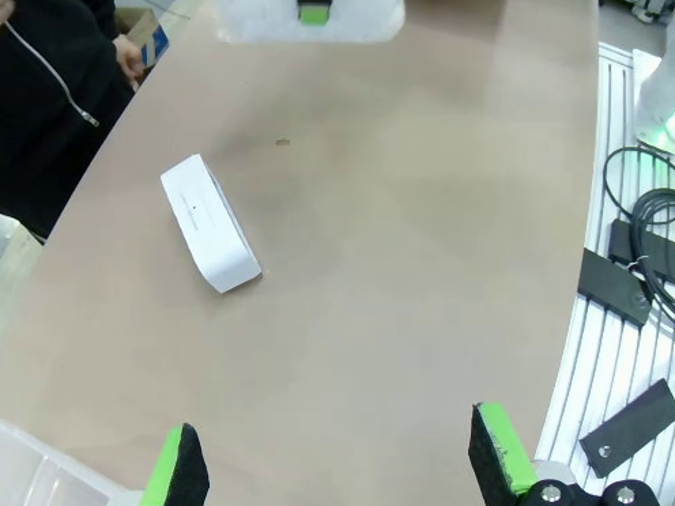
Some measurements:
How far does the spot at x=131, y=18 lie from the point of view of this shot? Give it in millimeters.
1788 millimeters
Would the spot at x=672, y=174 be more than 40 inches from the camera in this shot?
no
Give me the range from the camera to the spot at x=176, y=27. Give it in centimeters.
207.7 centimeters
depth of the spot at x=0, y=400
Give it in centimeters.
46.3 centimeters
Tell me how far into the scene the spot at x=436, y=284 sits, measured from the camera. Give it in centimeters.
48.2 centimeters
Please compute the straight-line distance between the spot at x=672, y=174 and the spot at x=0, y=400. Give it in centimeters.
101.8 centimeters
